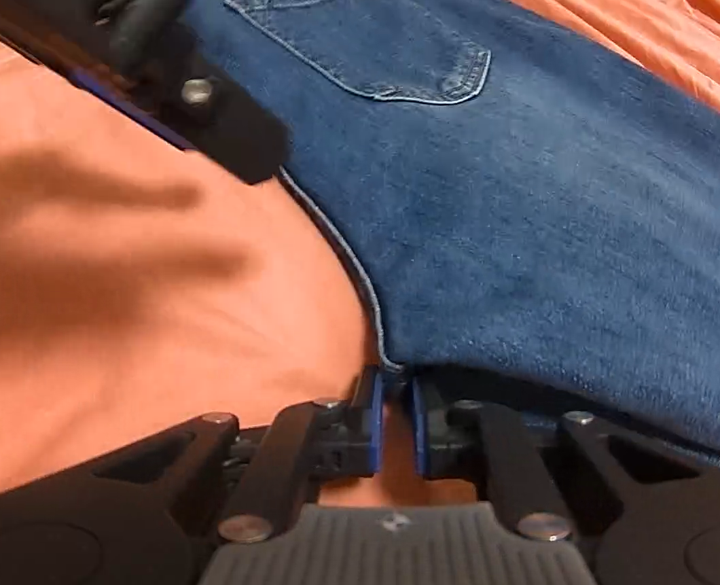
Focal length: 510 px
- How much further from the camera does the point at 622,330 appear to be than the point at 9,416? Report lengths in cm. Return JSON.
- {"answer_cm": 4}
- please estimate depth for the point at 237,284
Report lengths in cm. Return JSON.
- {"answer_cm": 17}
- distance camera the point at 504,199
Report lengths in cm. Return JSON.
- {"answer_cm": 20}
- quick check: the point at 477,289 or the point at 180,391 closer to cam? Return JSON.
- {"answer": "point at 180,391"}
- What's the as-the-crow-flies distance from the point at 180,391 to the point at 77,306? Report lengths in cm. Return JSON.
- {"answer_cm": 5}
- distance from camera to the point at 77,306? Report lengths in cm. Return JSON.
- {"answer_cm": 15}
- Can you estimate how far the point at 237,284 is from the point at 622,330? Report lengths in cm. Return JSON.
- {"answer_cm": 14}
